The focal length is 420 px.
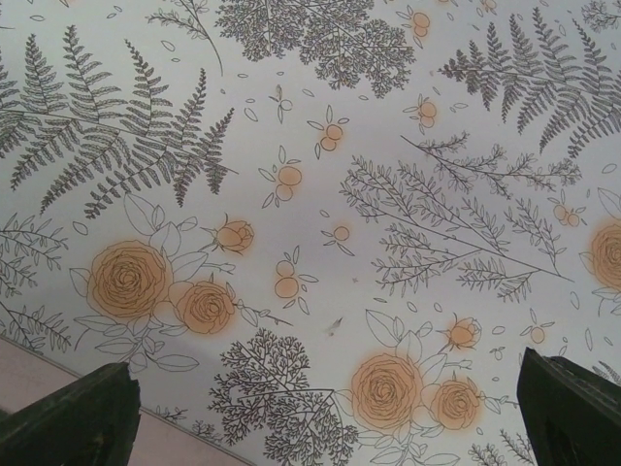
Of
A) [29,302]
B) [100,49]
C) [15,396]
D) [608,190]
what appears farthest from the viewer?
[608,190]

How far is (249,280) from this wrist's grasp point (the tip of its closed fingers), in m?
0.13

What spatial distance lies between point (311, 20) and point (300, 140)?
76mm

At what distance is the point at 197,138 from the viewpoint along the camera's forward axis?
9.04 inches

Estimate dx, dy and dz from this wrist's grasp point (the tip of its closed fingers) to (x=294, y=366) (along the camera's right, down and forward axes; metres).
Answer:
(-0.014, 0.035, 0.123)

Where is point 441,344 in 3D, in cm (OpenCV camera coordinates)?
(7.4, 6.3, 23.0)

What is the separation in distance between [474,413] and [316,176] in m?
0.16

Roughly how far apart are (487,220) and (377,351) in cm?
10.2

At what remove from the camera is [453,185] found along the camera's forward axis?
0.25m

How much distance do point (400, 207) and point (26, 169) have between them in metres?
0.20

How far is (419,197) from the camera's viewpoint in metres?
0.24

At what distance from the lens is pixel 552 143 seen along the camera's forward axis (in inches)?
10.23

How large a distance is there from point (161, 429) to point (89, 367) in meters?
0.05

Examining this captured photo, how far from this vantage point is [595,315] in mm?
246

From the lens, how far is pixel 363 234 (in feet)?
0.77

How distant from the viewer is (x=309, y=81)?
0.24 m

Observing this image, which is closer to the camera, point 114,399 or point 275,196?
point 114,399

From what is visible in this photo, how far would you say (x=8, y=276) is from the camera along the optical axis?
0.679 ft

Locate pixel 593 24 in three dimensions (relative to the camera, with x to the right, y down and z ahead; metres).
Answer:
(0.196, -0.144, 0.278)

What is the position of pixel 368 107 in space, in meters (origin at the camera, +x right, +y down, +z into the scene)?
(0.034, -0.074, 0.246)

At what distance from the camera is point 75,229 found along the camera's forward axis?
0.702 ft

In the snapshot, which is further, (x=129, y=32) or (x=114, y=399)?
(x=129, y=32)

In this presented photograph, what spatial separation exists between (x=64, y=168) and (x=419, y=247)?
19.4 cm

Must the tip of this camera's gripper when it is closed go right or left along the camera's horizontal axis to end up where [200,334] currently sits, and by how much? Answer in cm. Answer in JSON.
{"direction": "left", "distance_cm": 6.2}

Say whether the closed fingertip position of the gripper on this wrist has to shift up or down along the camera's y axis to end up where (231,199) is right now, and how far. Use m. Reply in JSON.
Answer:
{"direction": "up", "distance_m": 0.053}

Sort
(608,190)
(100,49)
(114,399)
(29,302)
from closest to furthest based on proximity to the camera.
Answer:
(114,399), (29,302), (100,49), (608,190)
